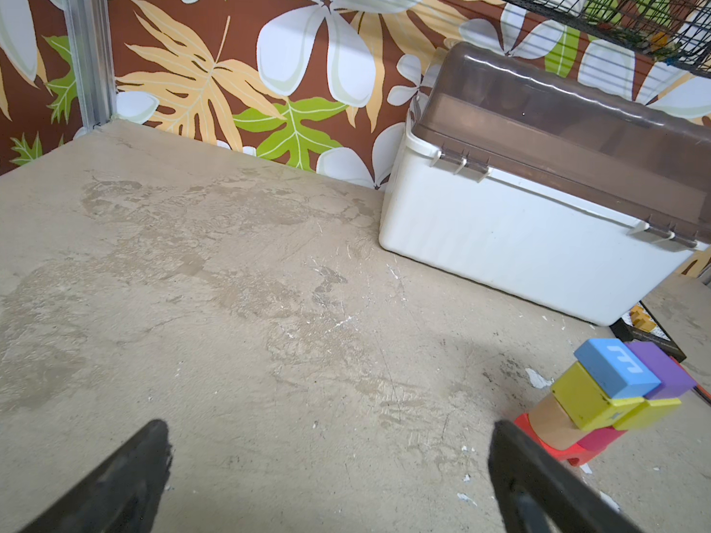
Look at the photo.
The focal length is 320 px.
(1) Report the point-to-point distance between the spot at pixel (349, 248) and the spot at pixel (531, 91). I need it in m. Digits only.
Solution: 0.234
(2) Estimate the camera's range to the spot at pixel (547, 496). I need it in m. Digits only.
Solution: 0.077
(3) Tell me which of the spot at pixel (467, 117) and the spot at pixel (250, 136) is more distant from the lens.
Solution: spot at pixel (250, 136)
